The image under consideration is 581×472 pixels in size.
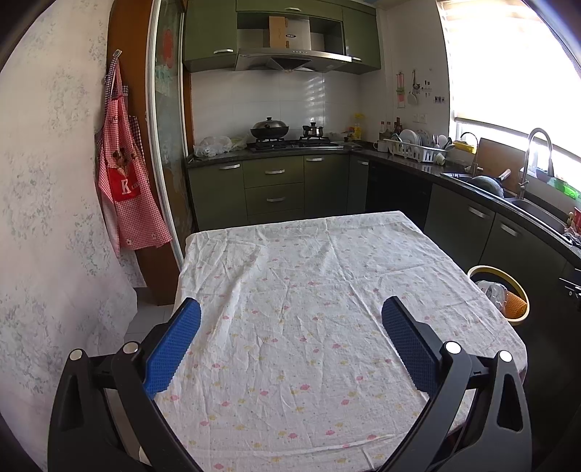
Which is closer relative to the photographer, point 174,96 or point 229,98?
point 174,96

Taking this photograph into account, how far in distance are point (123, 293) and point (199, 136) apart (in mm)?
1533

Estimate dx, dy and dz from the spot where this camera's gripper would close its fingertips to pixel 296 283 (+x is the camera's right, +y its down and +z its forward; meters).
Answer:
(0.015, 0.046, 0.280)

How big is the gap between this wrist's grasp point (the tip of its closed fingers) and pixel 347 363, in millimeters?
199

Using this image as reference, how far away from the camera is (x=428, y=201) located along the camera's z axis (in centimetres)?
101.4

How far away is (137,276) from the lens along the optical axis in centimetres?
108.8

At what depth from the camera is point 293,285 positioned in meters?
0.406

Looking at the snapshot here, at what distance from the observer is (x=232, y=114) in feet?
5.823

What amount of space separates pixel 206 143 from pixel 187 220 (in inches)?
27.90

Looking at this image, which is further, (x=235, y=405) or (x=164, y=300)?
(x=164, y=300)

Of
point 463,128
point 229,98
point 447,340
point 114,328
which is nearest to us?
point 447,340

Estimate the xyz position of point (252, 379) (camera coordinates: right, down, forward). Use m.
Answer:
(-0.046, 0.179, 0.243)

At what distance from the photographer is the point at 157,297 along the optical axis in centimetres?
120.6

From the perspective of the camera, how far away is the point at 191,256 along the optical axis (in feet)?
1.591

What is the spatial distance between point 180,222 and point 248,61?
1.404 m

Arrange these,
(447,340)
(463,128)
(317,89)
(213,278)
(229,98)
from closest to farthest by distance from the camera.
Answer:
(447,340)
(213,278)
(463,128)
(229,98)
(317,89)

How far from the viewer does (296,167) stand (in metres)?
1.646

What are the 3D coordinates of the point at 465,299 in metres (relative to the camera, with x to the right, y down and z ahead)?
(0.347, 0.117, 0.325)

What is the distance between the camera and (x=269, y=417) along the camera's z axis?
196 millimetres

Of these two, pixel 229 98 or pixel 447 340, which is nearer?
pixel 447 340

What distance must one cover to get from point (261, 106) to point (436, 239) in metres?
1.804

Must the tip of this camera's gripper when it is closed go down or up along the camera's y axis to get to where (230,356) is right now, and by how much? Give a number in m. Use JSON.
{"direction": "down", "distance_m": 0.127}

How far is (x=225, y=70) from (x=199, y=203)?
1.273 meters

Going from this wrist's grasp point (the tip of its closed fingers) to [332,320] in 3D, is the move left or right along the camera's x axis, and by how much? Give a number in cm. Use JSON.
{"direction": "right", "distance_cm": 6.8}

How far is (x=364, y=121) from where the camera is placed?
2.005 m

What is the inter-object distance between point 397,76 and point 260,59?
122.9 centimetres

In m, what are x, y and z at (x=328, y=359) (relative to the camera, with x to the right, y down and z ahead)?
(0.053, 0.161, 0.266)
